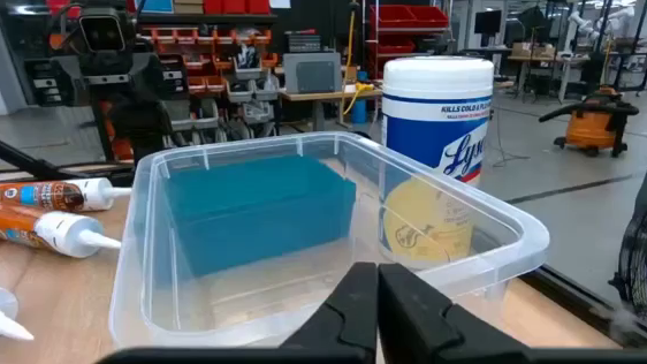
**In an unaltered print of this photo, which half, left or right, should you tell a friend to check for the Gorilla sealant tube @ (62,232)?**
left

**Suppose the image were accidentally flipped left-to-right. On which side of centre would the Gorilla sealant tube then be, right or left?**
right

